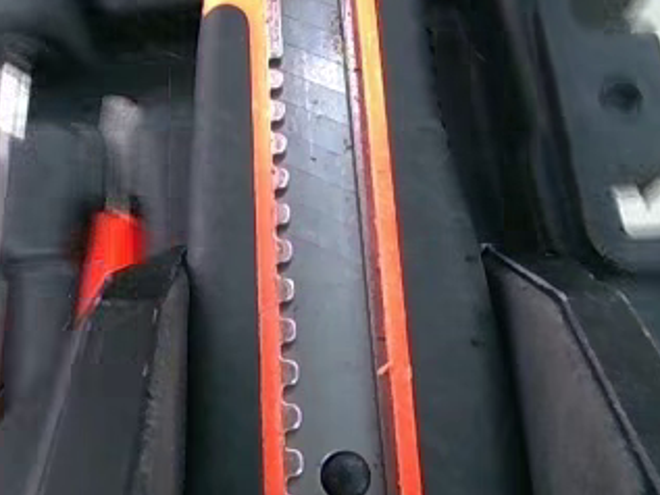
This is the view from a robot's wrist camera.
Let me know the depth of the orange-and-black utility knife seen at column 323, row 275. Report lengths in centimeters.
9cm.

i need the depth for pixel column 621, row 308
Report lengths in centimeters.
8cm.

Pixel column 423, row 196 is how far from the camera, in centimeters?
9cm.

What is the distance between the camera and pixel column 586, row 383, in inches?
3in.

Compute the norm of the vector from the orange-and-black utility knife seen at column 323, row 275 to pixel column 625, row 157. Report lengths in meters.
0.04m.

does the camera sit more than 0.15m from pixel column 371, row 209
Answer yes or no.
No.

